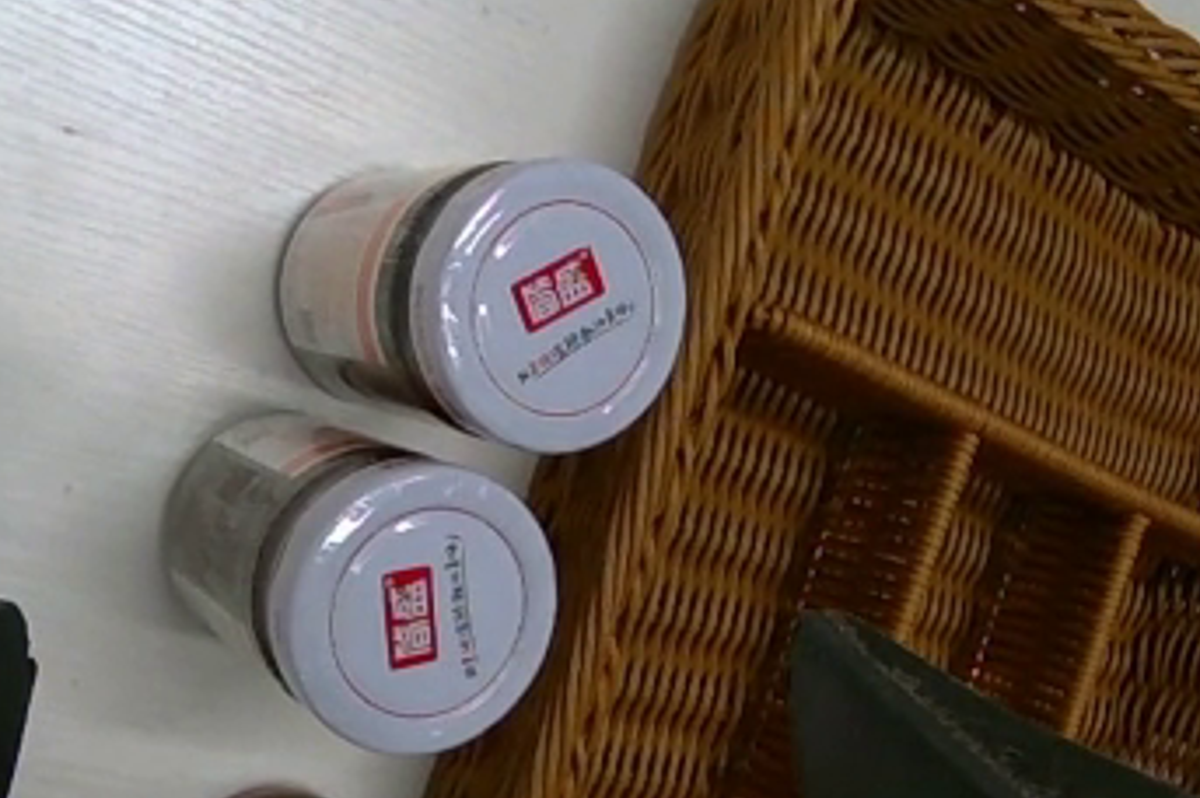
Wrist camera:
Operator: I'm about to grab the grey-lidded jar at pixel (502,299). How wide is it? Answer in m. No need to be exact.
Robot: It measures about 0.05 m.
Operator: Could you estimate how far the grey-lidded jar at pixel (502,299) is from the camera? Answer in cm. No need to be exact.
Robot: About 28 cm.
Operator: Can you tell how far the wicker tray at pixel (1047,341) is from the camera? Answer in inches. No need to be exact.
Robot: I'd say 19 in.
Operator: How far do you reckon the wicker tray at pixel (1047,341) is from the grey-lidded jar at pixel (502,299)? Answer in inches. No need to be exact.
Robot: About 11 in.
